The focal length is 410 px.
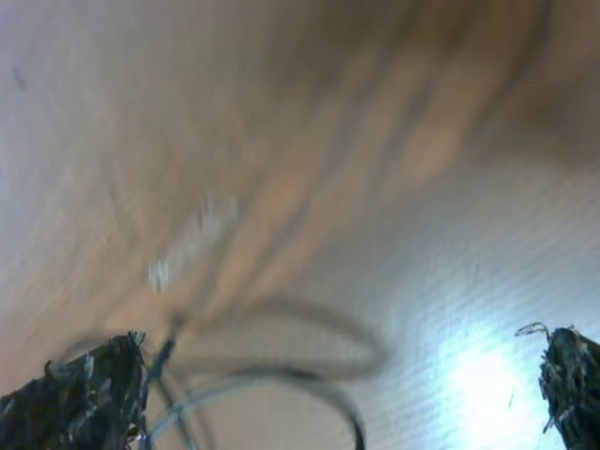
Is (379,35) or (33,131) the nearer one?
(379,35)

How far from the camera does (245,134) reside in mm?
191

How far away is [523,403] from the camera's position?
6.16 inches

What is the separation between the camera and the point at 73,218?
26.8 cm

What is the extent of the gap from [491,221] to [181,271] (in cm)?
16.4

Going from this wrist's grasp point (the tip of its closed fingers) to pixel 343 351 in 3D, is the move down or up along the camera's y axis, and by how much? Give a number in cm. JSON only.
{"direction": "down", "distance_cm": 2.6}

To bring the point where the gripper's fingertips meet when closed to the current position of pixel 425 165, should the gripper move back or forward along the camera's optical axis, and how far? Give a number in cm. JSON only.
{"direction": "forward", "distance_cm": 6.0}

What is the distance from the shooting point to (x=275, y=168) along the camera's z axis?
18.8 centimetres

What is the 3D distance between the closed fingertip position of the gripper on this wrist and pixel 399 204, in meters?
0.088

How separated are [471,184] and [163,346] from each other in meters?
0.204

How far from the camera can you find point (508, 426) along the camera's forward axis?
6.37 inches

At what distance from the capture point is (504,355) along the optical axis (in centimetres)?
15.6

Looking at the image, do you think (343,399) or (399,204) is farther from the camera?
(343,399)

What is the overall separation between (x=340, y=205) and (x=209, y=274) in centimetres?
8.8

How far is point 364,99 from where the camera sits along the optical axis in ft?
0.527

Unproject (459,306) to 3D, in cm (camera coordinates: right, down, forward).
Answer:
(6.5, 3.3, 16.0)

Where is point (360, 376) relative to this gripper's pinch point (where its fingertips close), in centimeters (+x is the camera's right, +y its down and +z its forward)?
(2.1, 3.8, 9.7)

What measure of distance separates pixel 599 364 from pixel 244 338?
179 millimetres

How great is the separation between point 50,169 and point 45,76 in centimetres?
5.6

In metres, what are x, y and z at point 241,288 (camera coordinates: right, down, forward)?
(-0.030, 0.033, 0.214)

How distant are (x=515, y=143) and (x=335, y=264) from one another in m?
0.089

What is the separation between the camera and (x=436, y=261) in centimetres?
16.1

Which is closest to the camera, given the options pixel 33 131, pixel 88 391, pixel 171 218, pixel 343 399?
pixel 88 391

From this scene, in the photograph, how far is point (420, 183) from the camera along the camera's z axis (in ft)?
0.517

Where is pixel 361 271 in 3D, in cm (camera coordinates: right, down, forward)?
(2.8, 2.1, 17.9)

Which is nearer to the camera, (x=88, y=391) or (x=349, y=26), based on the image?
(x=88, y=391)

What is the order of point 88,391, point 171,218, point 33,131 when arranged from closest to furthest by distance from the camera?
1. point 88,391
2. point 171,218
3. point 33,131
